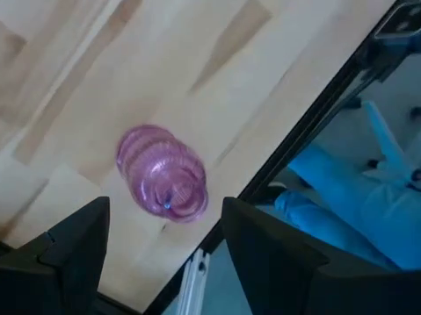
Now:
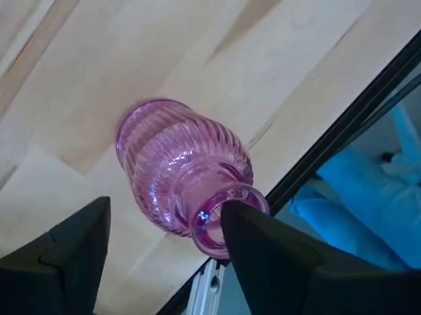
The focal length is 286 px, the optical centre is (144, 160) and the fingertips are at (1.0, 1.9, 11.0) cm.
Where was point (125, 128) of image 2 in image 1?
[123, 148]
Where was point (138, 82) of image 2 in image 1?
[134, 114]
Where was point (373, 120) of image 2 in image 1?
[314, 135]
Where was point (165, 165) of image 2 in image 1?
[148, 172]
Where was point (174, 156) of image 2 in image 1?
[153, 166]
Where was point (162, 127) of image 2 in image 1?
[146, 146]
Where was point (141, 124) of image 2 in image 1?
[134, 144]
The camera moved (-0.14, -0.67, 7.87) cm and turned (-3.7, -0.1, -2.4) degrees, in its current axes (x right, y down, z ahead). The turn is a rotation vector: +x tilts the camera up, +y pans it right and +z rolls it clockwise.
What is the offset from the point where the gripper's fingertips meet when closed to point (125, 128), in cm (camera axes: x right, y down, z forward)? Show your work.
Same point in image 1: (123, 148)
Lens distortion: small
Without the rotation = (123, 148) rotated by (3.7, 0.1, 2.4) degrees = (124, 129)
Disparity in x = 124 - 125 = -1 px, too small to triangulate
Depth by eye ~ 19.8 cm
Right of the camera = (x - centre x) * depth / focal length = (125 - 144) * 19.8 / 286 = -1.3 cm
Down from the camera = (y - centre y) * depth / focal length = (128 - 160) * 19.8 / 286 = -2.2 cm
Offset = (right, down, depth) - fingertips = (-1.3, -2.2, 19.8) - (1.0, 1.9, 11.0) = (-2.3, -4.1, 8.8) cm
Would the fingertips close on that exact spot? no
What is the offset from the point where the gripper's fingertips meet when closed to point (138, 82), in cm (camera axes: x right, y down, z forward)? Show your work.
Same point in image 1: (134, 114)
Lens distortion: small, but the shift is too small to rely on once the turn is undone
Depth by eye ~ 20.6 cm
Right of the camera = (x - centre x) * depth / focal length = (138 - 144) * 20.6 / 286 = -0.4 cm
Down from the camera = (y - centre y) * depth / focal length = (82 - 160) * 20.6 / 286 = -5.6 cm
Offset = (right, down, depth) - fingertips = (-0.4, -5.6, 20.6) - (1.0, 1.9, 11.0) = (-1.4, -7.5, 9.6) cm
Would the fingertips close on that exact spot? no
